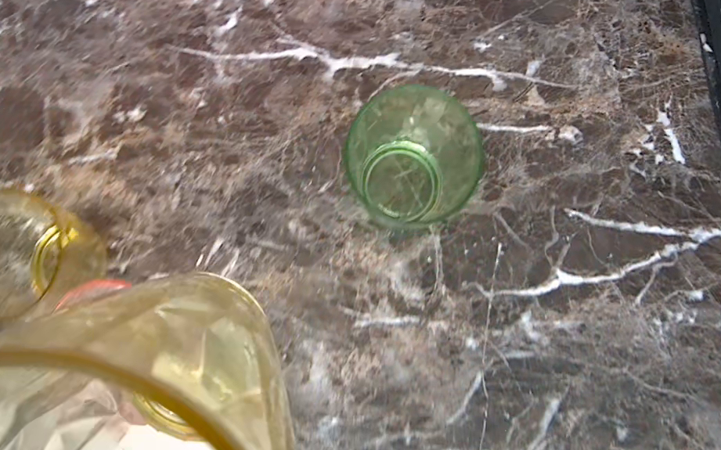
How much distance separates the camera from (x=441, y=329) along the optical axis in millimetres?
406

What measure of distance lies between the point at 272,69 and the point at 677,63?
12.35 inches

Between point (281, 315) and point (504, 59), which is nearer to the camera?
point (281, 315)

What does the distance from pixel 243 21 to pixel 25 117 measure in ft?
0.673

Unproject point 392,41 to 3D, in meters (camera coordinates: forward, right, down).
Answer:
(0.434, 0.023, -0.141)

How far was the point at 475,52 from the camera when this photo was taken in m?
0.435

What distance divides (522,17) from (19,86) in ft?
1.410

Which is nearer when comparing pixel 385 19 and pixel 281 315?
pixel 281 315

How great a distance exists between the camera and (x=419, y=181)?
417 millimetres

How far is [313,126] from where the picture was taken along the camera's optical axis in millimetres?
424

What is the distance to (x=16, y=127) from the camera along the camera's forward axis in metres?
0.416

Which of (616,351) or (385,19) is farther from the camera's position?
(385,19)

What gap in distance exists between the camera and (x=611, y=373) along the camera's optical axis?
406 mm

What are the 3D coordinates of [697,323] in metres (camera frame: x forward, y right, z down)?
(0.412, 0.232, 0.063)

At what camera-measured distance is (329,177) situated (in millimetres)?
419

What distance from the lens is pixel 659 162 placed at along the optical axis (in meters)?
0.427

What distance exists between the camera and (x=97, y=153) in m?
0.415

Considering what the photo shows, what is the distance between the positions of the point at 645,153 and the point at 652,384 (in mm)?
156

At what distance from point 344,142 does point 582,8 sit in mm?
213

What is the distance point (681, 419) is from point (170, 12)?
48.4 cm

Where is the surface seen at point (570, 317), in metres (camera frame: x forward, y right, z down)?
(0.410, 0.147, 0.061)
